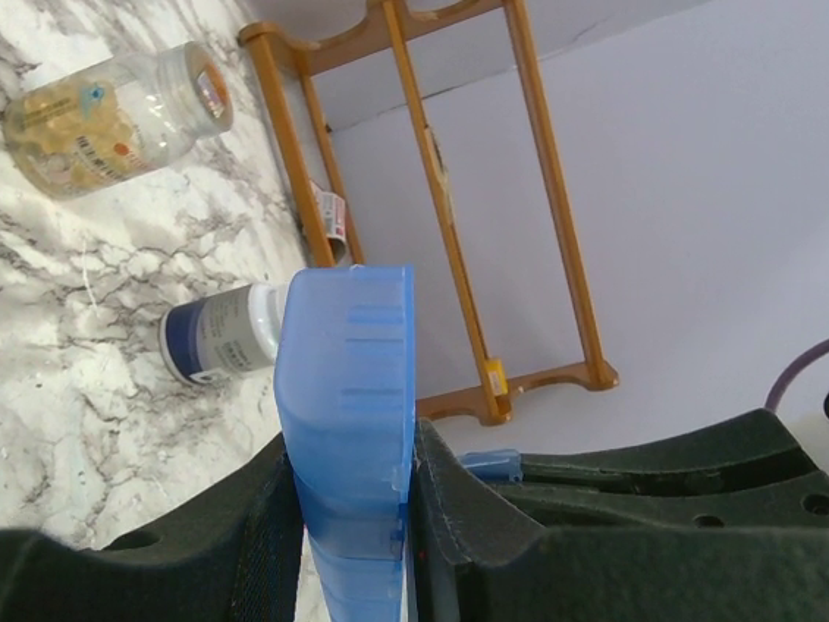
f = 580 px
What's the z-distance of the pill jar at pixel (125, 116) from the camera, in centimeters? 25.0 cm
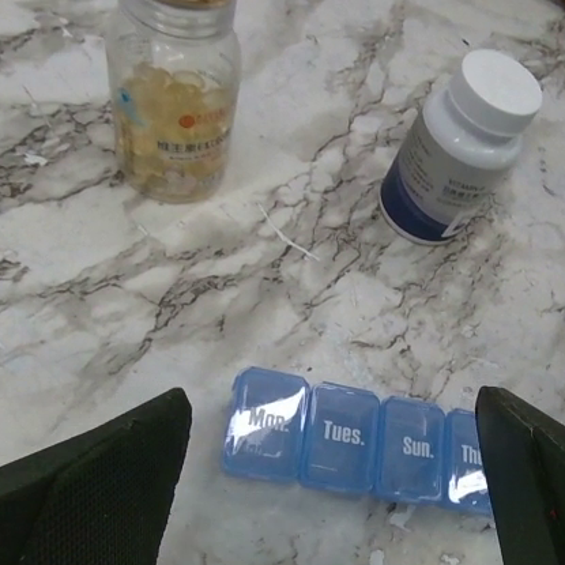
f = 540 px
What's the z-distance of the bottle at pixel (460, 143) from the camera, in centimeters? 22.8 cm
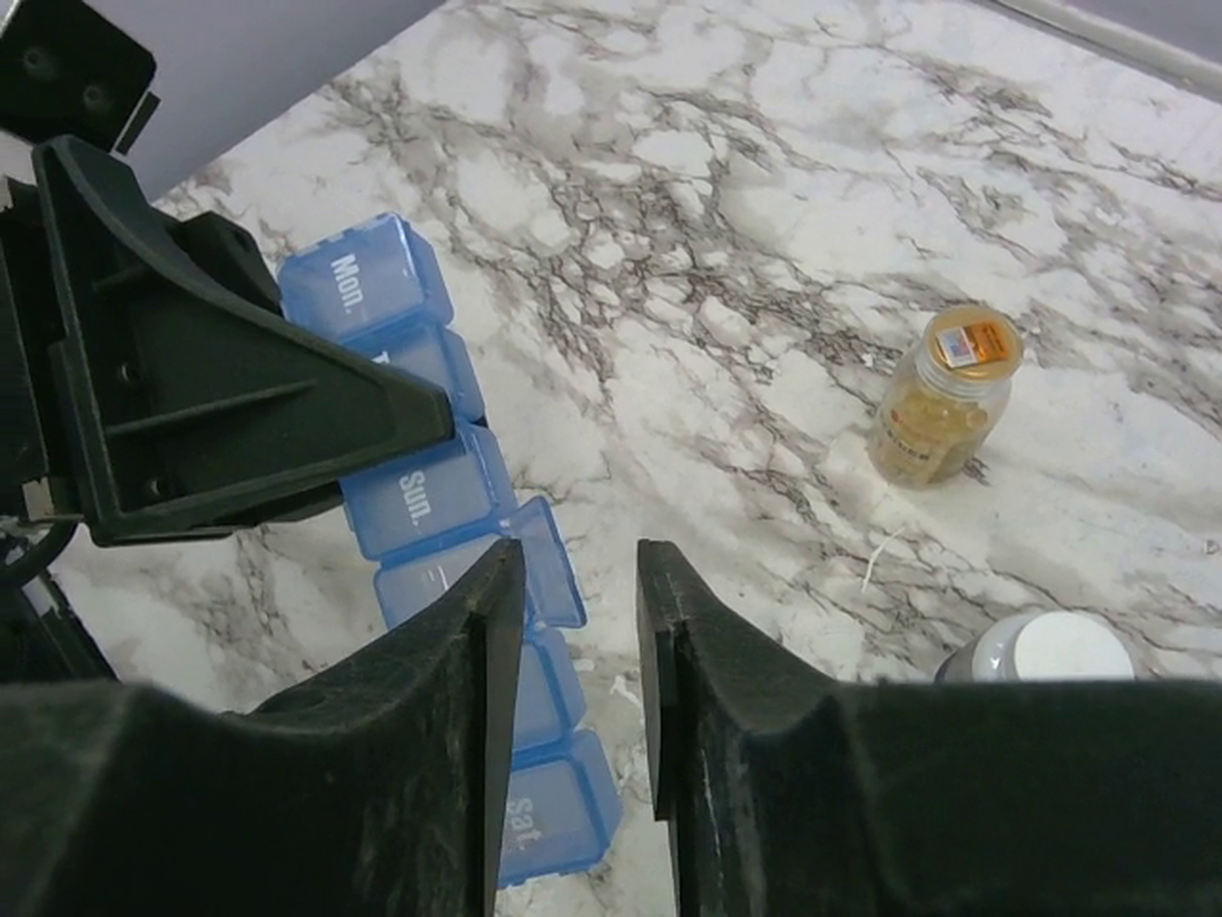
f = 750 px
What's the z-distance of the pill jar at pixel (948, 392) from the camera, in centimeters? 31.0 cm
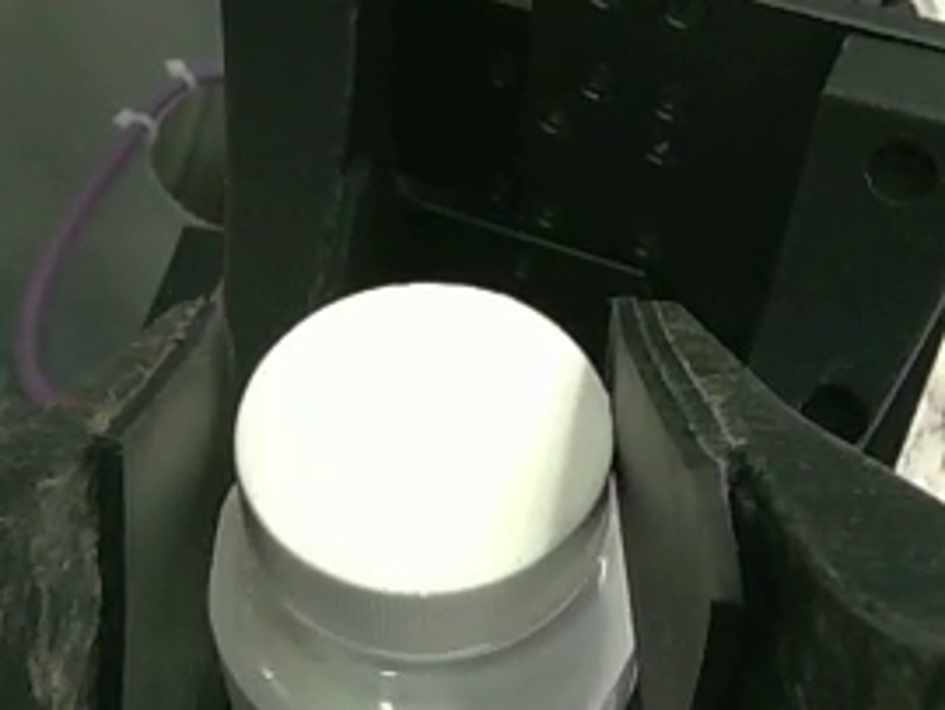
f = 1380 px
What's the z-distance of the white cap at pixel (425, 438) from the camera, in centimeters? 13.8 cm
